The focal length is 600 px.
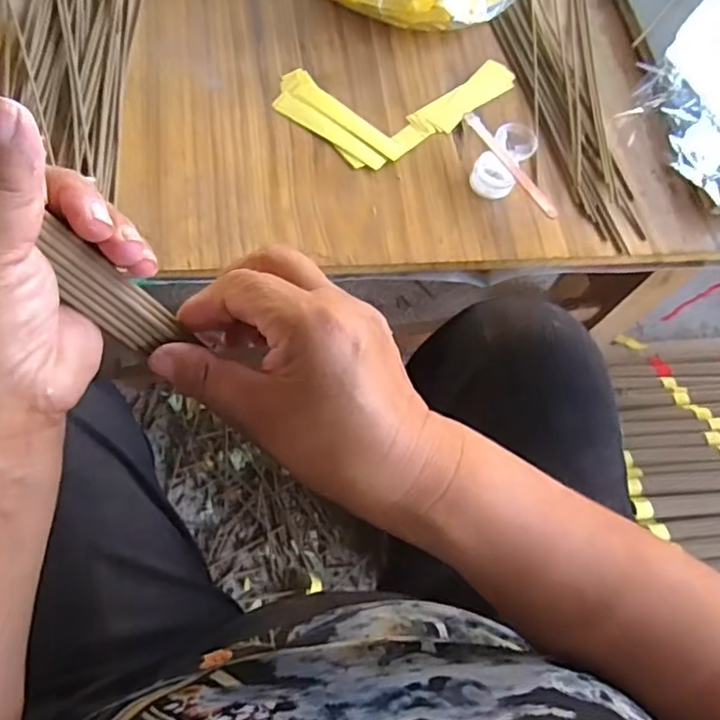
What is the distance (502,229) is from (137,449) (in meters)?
0.340

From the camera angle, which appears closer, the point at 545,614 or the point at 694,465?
the point at 545,614

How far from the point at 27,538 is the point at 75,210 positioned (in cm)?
12.5

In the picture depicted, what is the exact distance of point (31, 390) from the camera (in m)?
0.199

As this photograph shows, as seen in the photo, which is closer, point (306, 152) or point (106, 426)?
point (106, 426)

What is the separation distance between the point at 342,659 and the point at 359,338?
5.14 inches

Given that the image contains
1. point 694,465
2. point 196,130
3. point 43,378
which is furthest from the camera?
point 694,465

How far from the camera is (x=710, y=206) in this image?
530 millimetres

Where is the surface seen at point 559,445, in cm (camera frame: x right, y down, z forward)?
(13.5, 5.6, 42.8)

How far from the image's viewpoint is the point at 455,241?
496 millimetres

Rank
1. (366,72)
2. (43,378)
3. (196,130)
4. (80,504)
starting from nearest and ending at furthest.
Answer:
(43,378), (80,504), (196,130), (366,72)

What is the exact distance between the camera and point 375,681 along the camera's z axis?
22.8cm

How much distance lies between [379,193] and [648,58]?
1.040ft

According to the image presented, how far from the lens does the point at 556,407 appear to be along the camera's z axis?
16.96 inches

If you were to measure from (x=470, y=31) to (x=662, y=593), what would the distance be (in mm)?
543

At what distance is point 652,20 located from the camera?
0.602m

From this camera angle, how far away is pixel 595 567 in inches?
9.55

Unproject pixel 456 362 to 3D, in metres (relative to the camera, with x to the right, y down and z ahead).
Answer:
(0.071, 0.000, 0.460)

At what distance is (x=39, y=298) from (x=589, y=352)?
0.364m

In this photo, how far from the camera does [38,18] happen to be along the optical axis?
0.499 meters

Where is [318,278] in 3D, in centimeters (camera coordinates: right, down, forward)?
(-1.7, -3.3, 23.8)

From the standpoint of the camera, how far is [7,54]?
47.9 centimetres

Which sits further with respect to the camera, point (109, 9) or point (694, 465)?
point (694, 465)
